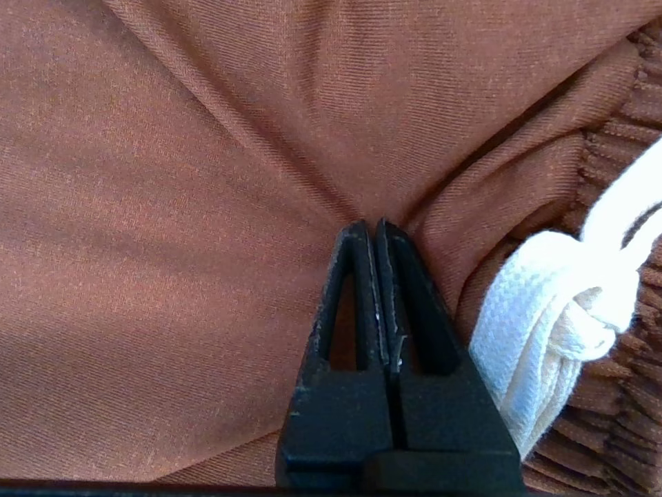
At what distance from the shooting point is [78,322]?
12.3 cm

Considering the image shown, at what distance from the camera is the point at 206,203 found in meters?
0.119

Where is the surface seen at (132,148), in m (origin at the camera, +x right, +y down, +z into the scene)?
(-0.054, -0.027, 0.121)

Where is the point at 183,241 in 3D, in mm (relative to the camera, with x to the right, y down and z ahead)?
(-40, -2, 120)

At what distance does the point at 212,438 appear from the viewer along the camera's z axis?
13.3 cm

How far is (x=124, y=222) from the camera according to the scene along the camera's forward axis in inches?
4.80

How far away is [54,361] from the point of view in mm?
122

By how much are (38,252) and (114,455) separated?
0.205 feet

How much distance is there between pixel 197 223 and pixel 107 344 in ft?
0.139

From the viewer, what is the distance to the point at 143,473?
13.1cm

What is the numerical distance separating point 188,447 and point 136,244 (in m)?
0.063

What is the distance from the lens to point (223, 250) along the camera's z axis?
0.391ft

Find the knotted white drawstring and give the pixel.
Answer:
(552, 324)

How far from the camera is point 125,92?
0.388ft

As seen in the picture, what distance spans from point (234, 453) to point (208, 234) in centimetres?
6.9
